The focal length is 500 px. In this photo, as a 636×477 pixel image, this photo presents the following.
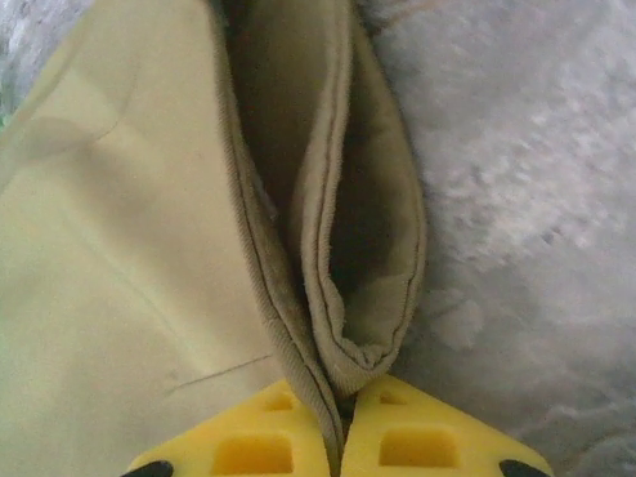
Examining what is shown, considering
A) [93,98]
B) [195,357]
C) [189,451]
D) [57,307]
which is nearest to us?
[189,451]

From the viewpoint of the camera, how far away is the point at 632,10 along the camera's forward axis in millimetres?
75

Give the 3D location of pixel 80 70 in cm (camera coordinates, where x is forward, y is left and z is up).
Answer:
(20.1, 9.6, 6.8)

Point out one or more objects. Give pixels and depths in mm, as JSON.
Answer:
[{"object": "olive skirt", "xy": [108, 266], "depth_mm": 189}]

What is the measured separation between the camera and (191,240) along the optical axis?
0.156 m

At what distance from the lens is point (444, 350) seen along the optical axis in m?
0.101

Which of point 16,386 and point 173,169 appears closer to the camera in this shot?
point 173,169

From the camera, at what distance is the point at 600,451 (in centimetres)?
8.1

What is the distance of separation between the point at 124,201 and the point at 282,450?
13.2 cm

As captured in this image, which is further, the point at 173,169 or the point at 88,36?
the point at 88,36

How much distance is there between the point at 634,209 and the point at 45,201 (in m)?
0.222

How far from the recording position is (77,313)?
0.698ft

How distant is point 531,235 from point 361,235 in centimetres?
3.5

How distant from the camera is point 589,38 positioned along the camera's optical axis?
0.079 m

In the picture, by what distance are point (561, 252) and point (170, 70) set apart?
0.127 meters

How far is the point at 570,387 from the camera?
8.4cm

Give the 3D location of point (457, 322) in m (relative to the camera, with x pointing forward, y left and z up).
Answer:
(0.098, -0.027, -0.016)

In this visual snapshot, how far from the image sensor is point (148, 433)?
0.175 m
